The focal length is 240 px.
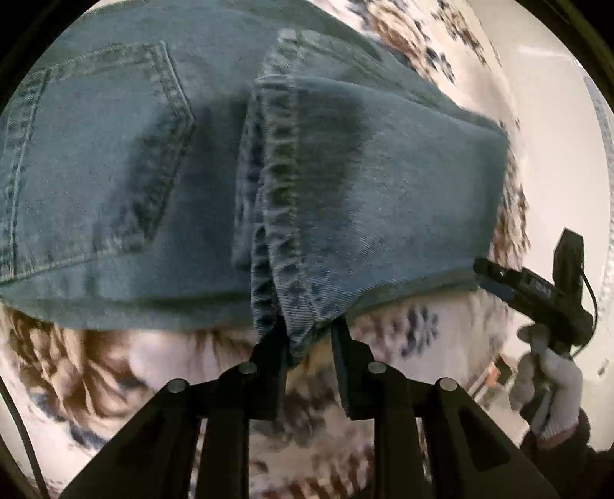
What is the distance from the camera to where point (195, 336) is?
0.126m

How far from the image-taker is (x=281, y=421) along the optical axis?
16.3 cm

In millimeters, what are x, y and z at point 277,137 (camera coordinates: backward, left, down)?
(-111, 15, -63)

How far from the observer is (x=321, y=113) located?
11.5 cm

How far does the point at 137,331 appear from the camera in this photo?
4.24 inches

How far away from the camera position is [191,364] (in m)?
0.125

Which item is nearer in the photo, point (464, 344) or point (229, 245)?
point (229, 245)

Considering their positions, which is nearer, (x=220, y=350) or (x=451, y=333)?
(x=220, y=350)

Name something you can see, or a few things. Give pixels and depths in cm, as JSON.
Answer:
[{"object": "back pocket", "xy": [127, 154], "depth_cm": 8.5}, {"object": "floral bedspread", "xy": [161, 369], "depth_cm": 11.6}]

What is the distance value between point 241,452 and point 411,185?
0.576ft

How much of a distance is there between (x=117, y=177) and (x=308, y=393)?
0.646 feet

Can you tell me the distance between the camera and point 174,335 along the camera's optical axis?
0.391 feet

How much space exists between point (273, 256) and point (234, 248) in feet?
0.077

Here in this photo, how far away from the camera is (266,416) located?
6.4 centimetres

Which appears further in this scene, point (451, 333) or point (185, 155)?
point (451, 333)

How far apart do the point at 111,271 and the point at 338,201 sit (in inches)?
5.13

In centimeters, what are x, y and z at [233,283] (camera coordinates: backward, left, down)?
(-12.6, 4.1, 1.3)

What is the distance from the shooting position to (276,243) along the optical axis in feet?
0.385
